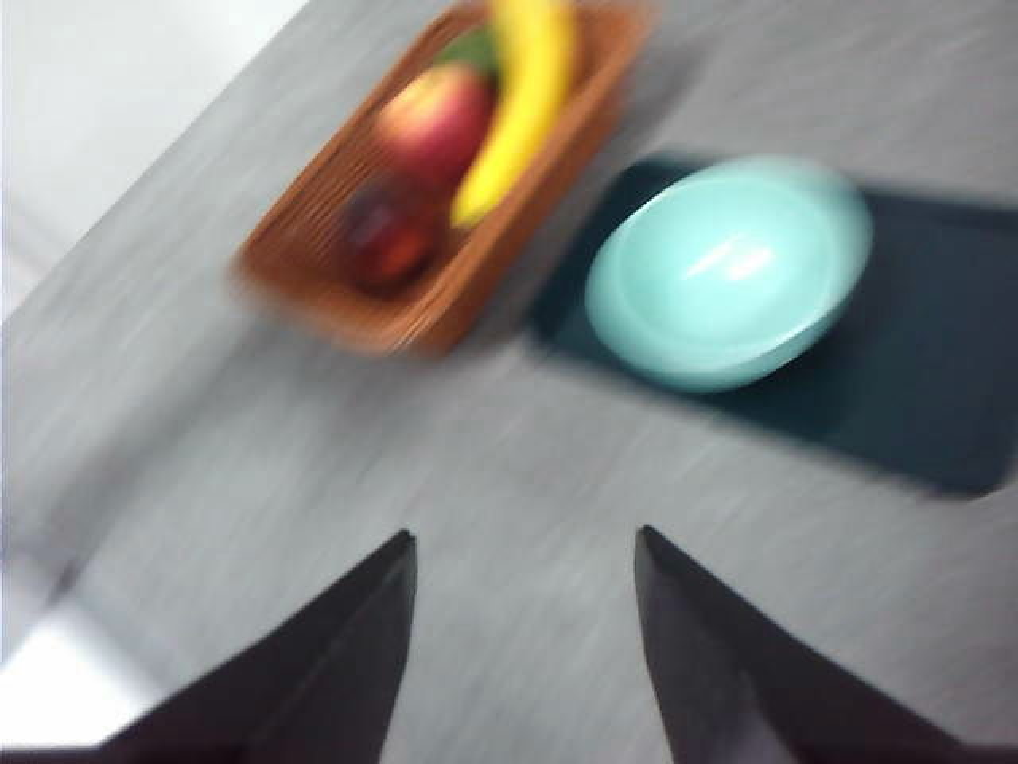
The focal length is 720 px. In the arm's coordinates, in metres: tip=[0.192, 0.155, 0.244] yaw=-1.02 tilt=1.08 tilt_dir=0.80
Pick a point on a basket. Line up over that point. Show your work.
Basket: pixel (283, 261)
Spot straight below the gripper: below the picture
Gap right in the picture ~ -0.256 m
Gap up in the picture ~ 0.329 m
Picture right, in the arm's axes = (cos(yaw), sin(yaw)) = (cos(-1.02), sin(-1.02)) = (0.523, -0.852)
Picture up, in the arm's axes = (-sin(yaw), cos(yaw)) = (0.852, 0.523)
Move = gap right * picture right + gap up * picture up = -0.256 * (0.523, -0.852) + 0.329 * (0.852, 0.523) = (0.146, 0.390) m
Target = tip + move = (0.192, 0.155) + (0.146, 0.390) = (0.338, 0.545) m
Length of the move = sqrt(0.146**2 + 0.390**2) = 0.416 m
Already lined up (within 0.02 m)? 0.416 >= 0.02, so no
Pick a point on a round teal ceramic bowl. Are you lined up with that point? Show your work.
Round teal ceramic bowl: pixel (740, 263)
Spot straight below the gripper: below the picture
Gap right in the picture ~ 0.046 m
Gap up in the picture ~ 0.249 m
Picture right, in the arm's axes = (cos(yaw), sin(yaw)) = (cos(-1.02), sin(-1.02)) = (0.523, -0.852)
Picture up, in the arm's axes = (-sin(yaw), cos(yaw)) = (0.852, 0.523)
Move = gap right * picture right + gap up * picture up = 0.046 * (0.523, -0.852) + 0.249 * (0.852, 0.523) = (0.236, 0.091) m
Target = tip + move = (0.192, 0.155) + (0.236, 0.091) = (0.428, 0.246) m
Length of the move = sqrt(0.236**2 + 0.091**2) = 0.253 m
Lined up (within 0.02 m)? 0.253 >= 0.02, so no
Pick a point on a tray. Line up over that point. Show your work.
Tray: pixel (907, 389)
Spot straight below the gripper: below the picture
Gap right in the picture ~ 0.105 m
Gap up in the picture ~ 0.155 m
Picture right, in the arm's axes = (cos(yaw), sin(yaw)) = (cos(-1.02), sin(-1.02)) = (0.523, -0.852)
Picture up, in the arm's axes = (-sin(yaw), cos(yaw)) = (0.852, 0.523)
Move = gap right * picture right + gap up * picture up = 0.105 * (0.523, -0.852) + 0.155 * (0.852, 0.523) = (0.187, -0.008) m
Target = tip + move = (0.192, 0.155) + (0.187, -0.008) = (0.379, 0.147) m
Length of the move = sqrt(0.187**2 + (-0.008)**2) = 0.187 m
Already lined up (within 0.02 m)? 0.187 >= 0.02, so no
